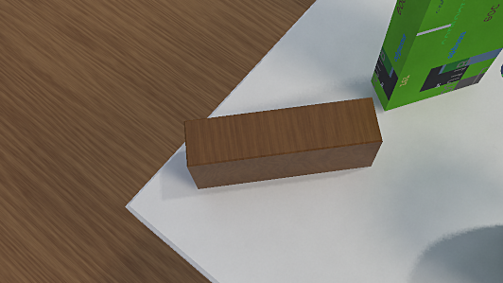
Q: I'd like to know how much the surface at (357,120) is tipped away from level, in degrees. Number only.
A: 0
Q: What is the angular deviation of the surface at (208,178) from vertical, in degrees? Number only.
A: 0
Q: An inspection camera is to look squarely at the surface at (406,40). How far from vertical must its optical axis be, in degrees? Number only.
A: 90
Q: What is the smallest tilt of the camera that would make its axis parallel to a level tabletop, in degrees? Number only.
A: 67
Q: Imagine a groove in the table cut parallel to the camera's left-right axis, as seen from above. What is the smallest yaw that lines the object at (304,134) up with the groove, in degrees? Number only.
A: 7
